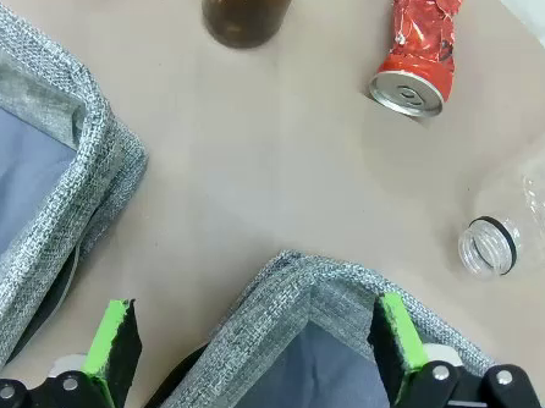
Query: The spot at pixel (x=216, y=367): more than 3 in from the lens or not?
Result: yes
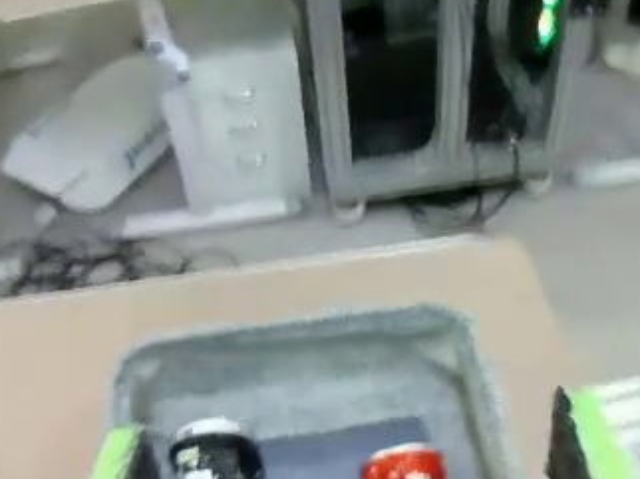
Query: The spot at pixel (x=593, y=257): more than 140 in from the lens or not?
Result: no
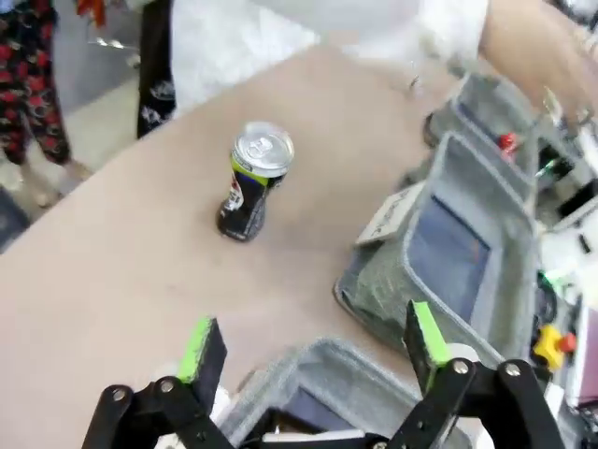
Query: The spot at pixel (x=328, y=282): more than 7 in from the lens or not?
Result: yes
